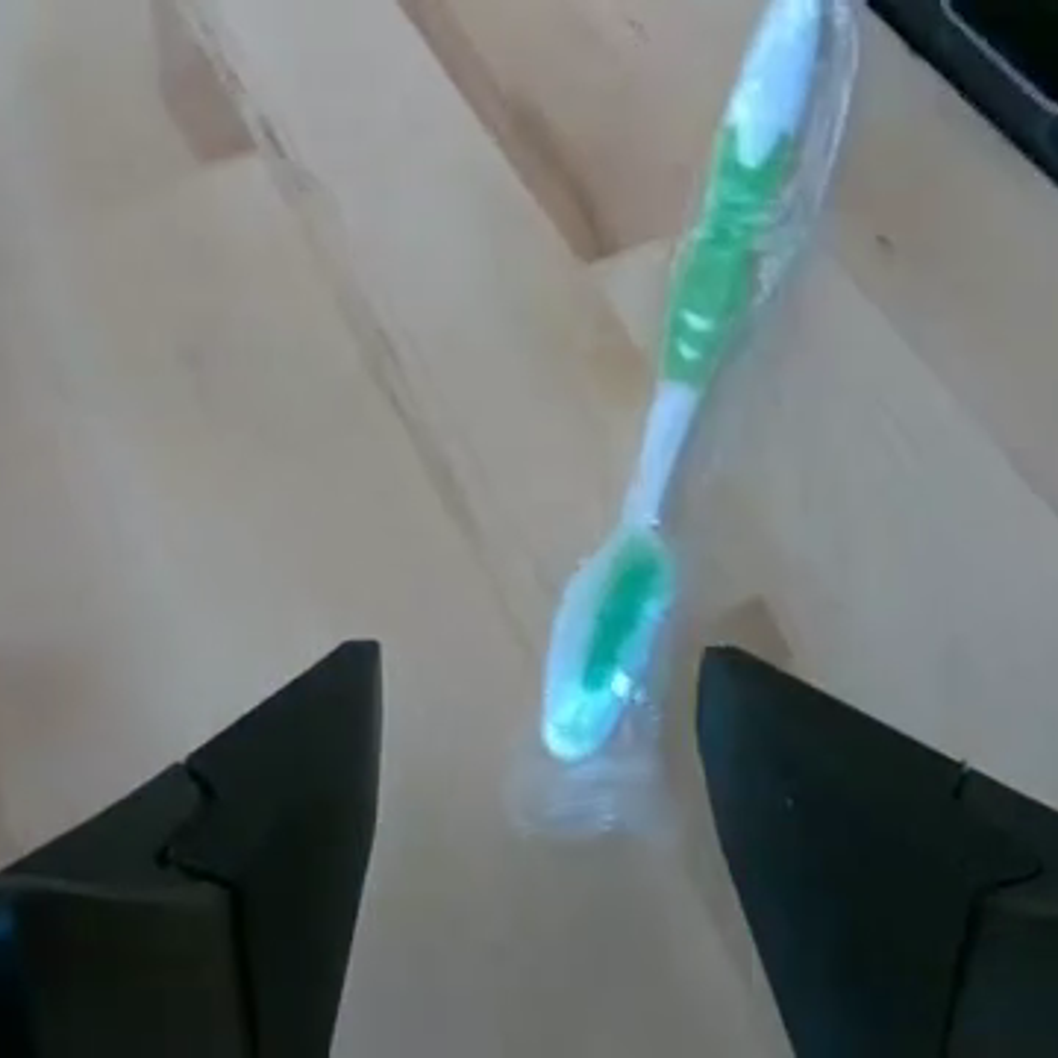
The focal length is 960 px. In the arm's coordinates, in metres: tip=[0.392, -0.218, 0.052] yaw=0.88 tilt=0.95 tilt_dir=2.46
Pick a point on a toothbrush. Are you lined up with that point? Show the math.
Toothbrush: pixel (618, 592)
Going straight down, the gripper lands at: (527, 797)
Offset right in the image ≈ 0.013 m
Offset up in the image ≈ 0.025 m
Image right, in the arm's axes = (cos(yaw), sin(yaw)) = (cos(0.88), sin(0.88)) = (0.637, 0.771)
Image up, in the arm's axes = (-sin(yaw), cos(yaw)) = (-0.771, 0.637)
Move = offset right × image right + offset up × image up = 0.013 × (0.637, 0.771) + 0.025 × (-0.771, 0.637) = (-0.011, 0.026) m
New position = tip + move = (0.392, -0.218) + (-0.011, 0.026) = (0.381, -0.192) m
Distance to move = √((-0.011)² + 0.026²) = 0.028 m
Lined up (within 0.02 m)? 0.028 ≥ 0.02, so no
